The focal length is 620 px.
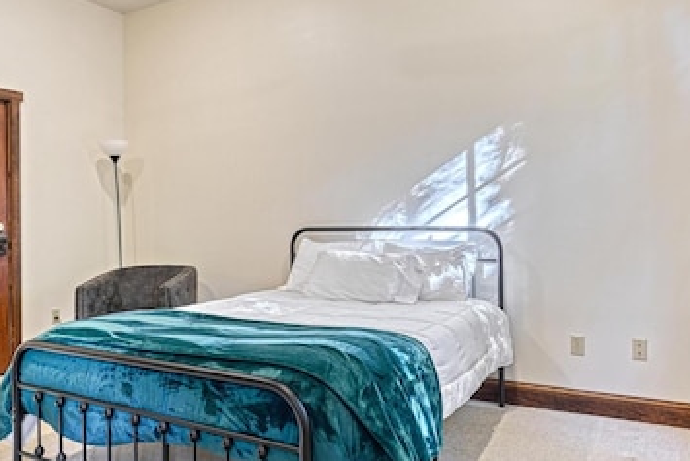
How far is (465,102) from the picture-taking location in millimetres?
3821

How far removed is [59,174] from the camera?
478 cm

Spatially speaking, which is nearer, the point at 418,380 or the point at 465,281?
the point at 418,380

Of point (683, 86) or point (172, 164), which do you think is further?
point (172, 164)

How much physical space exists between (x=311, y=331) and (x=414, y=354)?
16.6 inches

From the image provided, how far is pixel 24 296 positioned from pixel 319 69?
9.06 ft

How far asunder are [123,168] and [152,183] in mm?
350

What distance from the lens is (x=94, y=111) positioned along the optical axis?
5070 millimetres

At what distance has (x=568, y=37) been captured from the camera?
3.56 meters

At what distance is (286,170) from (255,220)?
0.47 metres

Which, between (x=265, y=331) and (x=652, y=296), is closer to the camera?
(x=265, y=331)

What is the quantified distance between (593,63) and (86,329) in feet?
9.73

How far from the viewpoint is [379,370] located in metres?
2.04

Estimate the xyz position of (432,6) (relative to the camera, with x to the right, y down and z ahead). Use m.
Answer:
(0.55, -1.42, 3.93)

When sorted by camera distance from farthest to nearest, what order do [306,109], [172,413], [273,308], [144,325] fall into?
[306,109] > [273,308] > [144,325] > [172,413]

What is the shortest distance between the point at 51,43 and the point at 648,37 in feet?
13.7

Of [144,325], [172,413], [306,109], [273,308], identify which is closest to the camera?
[172,413]

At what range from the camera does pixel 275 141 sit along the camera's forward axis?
4516mm

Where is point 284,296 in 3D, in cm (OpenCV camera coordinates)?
(-37, 40, 374)

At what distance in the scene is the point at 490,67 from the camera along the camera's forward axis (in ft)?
12.3

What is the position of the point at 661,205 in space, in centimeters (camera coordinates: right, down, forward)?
(167, -14, 335)

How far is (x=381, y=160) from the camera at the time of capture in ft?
13.4

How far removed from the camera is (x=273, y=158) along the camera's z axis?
453 cm
